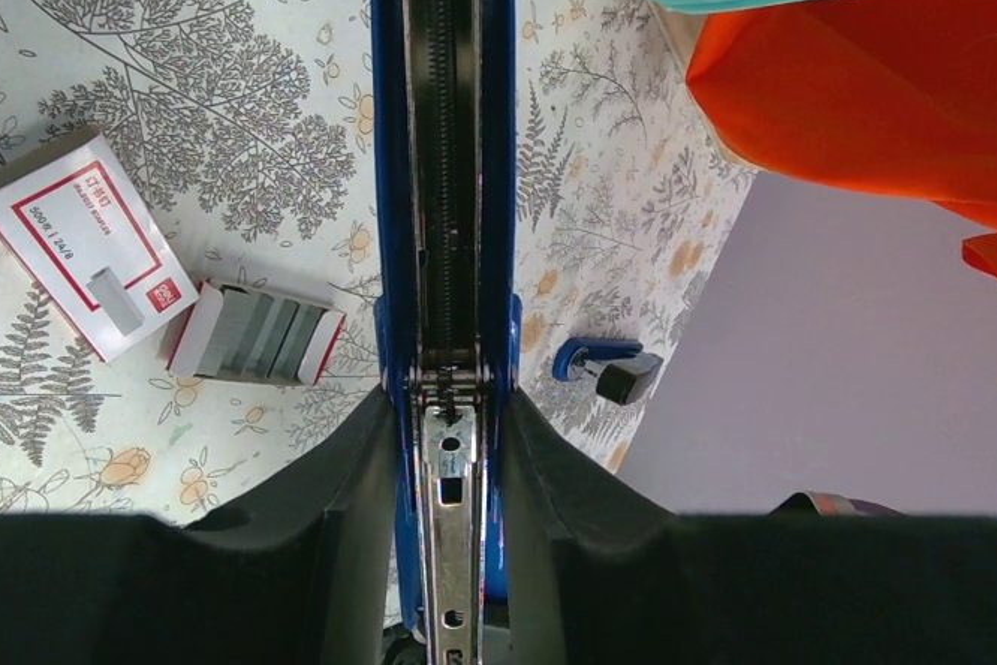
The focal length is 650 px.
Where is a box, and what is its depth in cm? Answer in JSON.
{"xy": [57, 201], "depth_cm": 18.5}
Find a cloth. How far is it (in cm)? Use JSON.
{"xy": [891, 92], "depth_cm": 35.7}
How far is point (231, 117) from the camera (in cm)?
22.8
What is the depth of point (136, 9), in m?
0.19
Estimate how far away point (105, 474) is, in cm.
24.7
